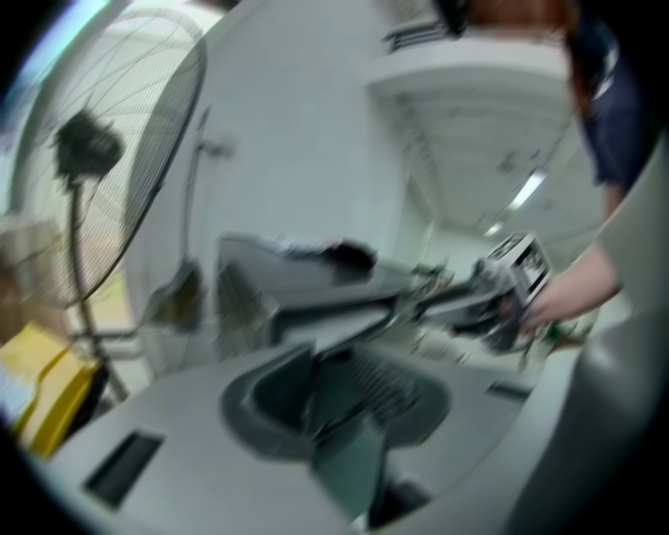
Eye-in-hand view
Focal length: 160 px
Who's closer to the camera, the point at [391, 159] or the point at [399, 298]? The point at [399, 298]
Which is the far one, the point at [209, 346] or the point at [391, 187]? The point at [391, 187]
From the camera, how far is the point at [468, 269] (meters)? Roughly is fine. 4.0 metres
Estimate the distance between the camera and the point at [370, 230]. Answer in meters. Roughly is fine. 1.8 metres
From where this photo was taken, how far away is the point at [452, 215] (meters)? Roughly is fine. 4.7 metres
